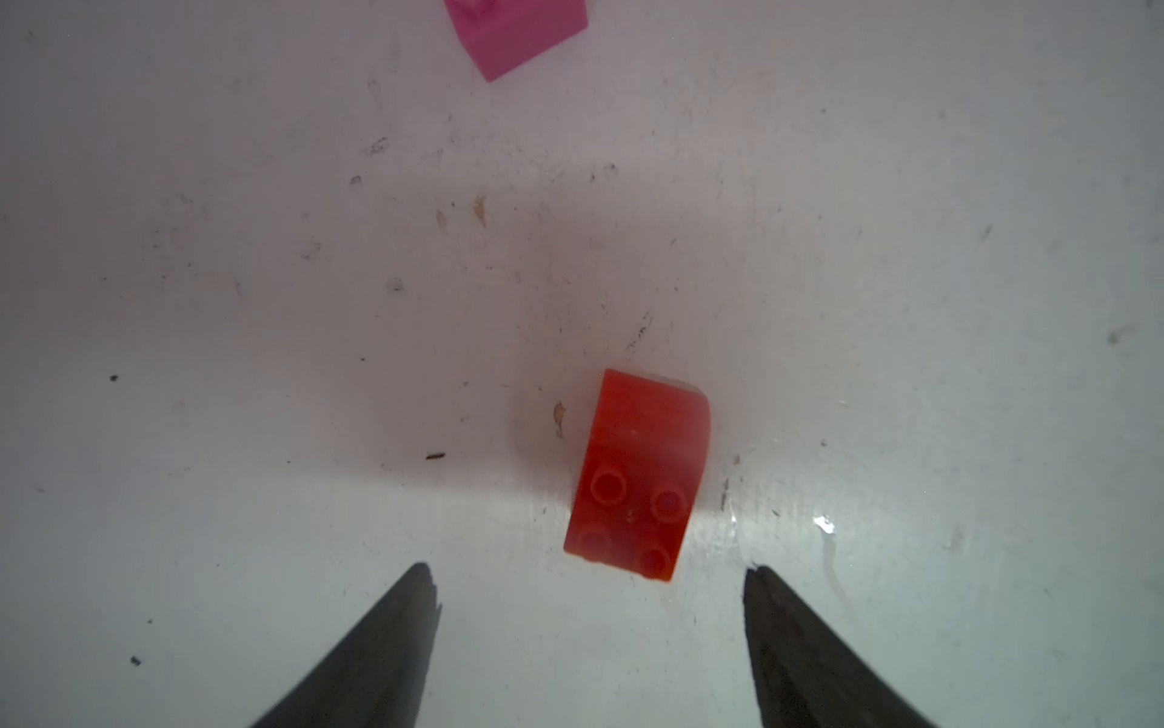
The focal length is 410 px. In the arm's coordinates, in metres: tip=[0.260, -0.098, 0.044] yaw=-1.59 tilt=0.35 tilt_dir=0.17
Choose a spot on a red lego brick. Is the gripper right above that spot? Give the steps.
Red lego brick: pixel (644, 461)
Where the gripper would land: (586, 553)
Offset right in the picture ≈ 0.015 m
Offset up in the picture ≈ 0.025 m
Picture right, in the arm's axes = (cos(yaw), sin(yaw)) = (cos(-1.59), sin(-1.59)) = (-0.019, -1.000)
Picture up, in the arm's axes = (-sin(yaw), cos(yaw)) = (1.000, -0.019)
Move = offset right × picture right + offset up × picture up = 0.015 × (-0.019, -1.000) + 0.025 × (1.000, -0.019) = (0.025, -0.015) m
Target = tip + move = (0.260, -0.098) + (0.025, -0.015) = (0.285, -0.113) m
Length of the move = √(0.025² + (-0.015)²) = 0.029 m
Lined up (within 0.02 m)? 0.029 ≥ 0.02, so no
